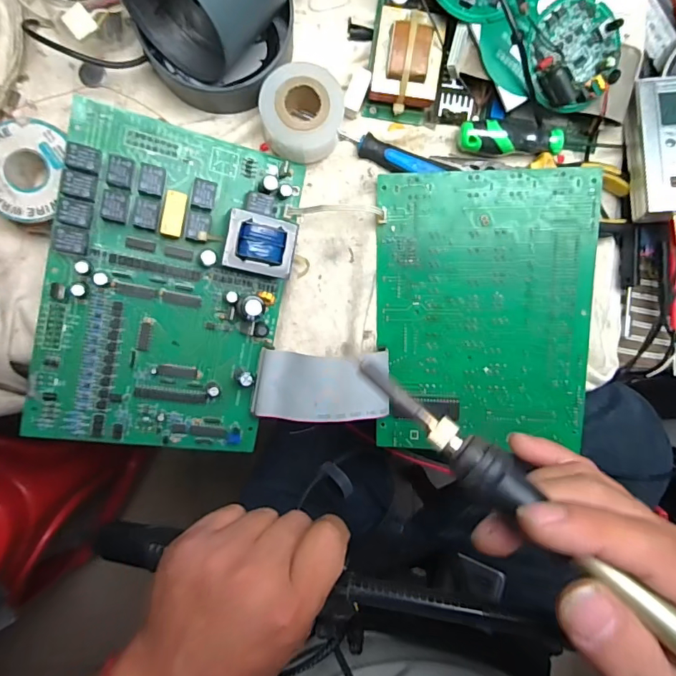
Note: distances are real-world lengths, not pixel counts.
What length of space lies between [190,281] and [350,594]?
231mm

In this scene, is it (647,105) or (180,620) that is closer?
(180,620)

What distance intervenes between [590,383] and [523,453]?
0.620ft

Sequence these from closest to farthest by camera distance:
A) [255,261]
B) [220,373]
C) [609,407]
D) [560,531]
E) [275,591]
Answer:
1. [560,531]
2. [275,591]
3. [255,261]
4. [220,373]
5. [609,407]

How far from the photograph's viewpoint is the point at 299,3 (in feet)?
1.162

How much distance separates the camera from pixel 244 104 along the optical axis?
1.164 feet

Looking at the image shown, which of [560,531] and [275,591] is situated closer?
[560,531]

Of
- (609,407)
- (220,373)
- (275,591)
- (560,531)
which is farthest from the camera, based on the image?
(609,407)

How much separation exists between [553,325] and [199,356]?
0.877ft

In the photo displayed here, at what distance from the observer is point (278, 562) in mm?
243

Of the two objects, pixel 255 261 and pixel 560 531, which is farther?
pixel 255 261

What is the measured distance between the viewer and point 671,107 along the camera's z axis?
1.118 ft

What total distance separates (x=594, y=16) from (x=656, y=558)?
1.146ft

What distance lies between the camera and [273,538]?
0.256 m

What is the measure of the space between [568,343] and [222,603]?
0.292 meters

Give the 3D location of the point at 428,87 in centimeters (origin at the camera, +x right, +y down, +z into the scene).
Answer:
(6.6, -18.3, 34.0)

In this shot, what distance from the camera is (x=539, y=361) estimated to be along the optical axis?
1.176ft

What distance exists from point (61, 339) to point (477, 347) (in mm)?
302

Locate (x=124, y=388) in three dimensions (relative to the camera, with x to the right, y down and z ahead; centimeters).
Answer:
(-15.2, 3.6, 33.2)

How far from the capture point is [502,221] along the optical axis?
1.133 feet

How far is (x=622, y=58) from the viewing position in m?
0.340

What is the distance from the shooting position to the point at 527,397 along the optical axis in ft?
1.202

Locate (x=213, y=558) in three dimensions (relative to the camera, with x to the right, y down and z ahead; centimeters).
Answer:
(-6.6, 11.6, 24.5)
